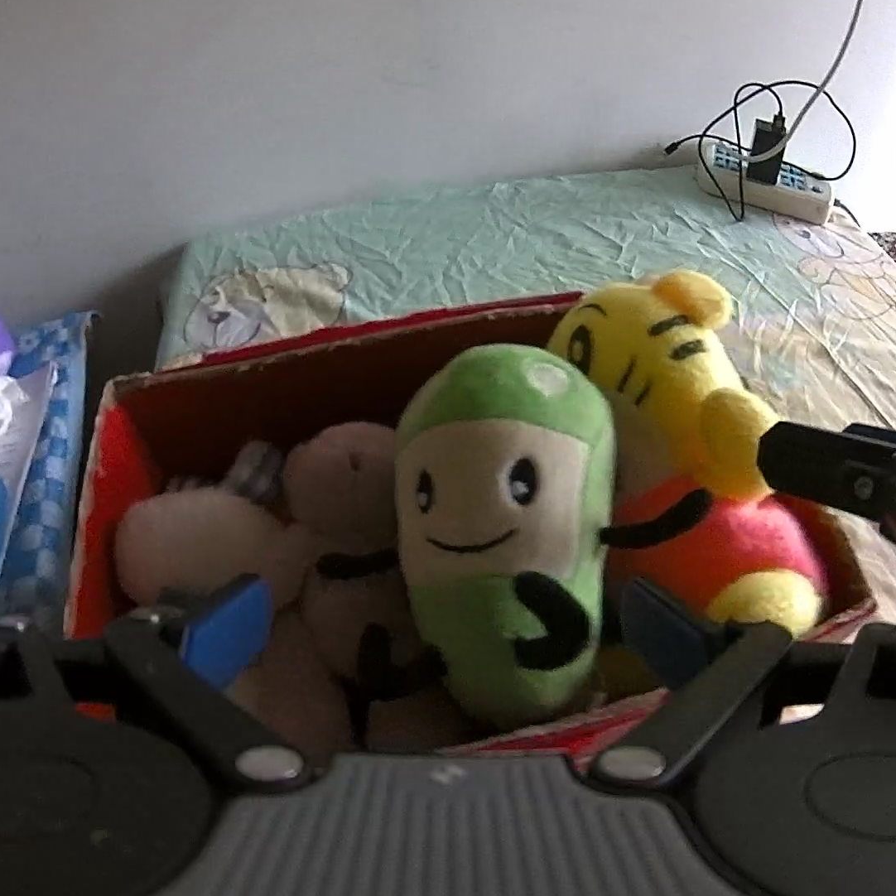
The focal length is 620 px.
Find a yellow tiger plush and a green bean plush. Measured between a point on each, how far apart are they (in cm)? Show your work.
Yellow tiger plush: at (675, 422), depth ≈ 21.1 cm
Green bean plush: at (505, 513), depth ≈ 18.2 cm
Difference across the image ≈ 7.0 cm
Depth difference = 21.1 - 18.2 = 2.9 cm
Distance = sqrt(difference across the image^2 + depth difference^2) = sqrt(7.0^2 + 2.9^2) = 7.6 cm
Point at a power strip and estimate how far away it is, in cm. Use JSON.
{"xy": [794, 201], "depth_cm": 58.4}
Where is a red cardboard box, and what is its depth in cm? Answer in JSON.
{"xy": [352, 344], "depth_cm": 27.8}
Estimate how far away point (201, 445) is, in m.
0.302
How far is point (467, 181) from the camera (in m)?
0.642
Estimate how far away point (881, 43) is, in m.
0.569
